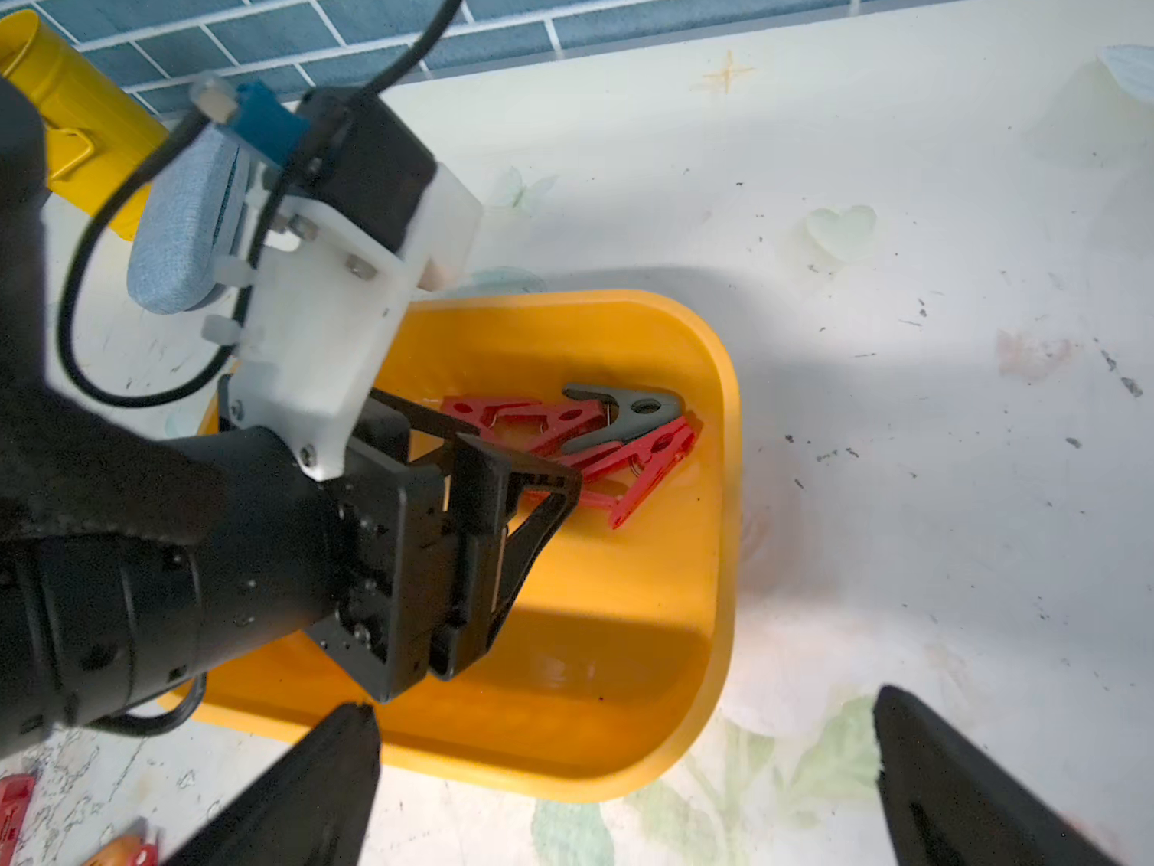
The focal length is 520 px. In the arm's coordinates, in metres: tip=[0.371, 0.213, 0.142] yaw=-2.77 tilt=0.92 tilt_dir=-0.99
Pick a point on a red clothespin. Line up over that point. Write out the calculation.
Red clothespin: pixel (4, 813)
Where the gripper would land: (698, 697)
Gap right in the picture ≈ -0.360 m
Gap up in the picture ≈ -0.056 m
Picture right, in the arm's axes = (cos(yaw), sin(yaw)) = (cos(-2.77), sin(-2.77)) = (-0.932, -0.363)
Picture up, in the arm's axes = (-sin(yaw), cos(yaw)) = (0.363, -0.932)
Move = gap right × picture right + gap up × picture up = -0.360 × (-0.932, -0.363) + (-0.056) × (0.363, -0.932) = (0.315, 0.183) m
New position = tip + move = (0.371, 0.213) + (0.315, 0.183) = (0.686, 0.396) m
Distance to move = √(0.315² + 0.183²) = 0.364 m
Lined up before moving (within 0.02 m)? 0.364 ≥ 0.02, so no
